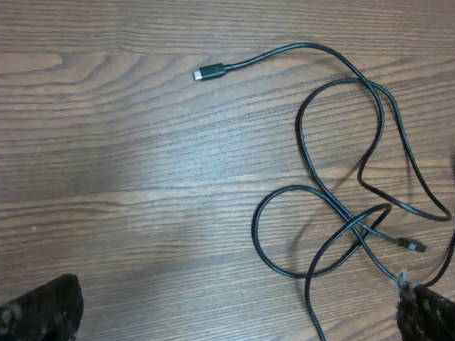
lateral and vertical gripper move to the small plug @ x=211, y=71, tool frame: 3 centimetres left, 3 centimetres up.
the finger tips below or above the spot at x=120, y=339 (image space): Above.
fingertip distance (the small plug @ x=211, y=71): 26 centimetres.
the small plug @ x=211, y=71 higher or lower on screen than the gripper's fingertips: Higher.
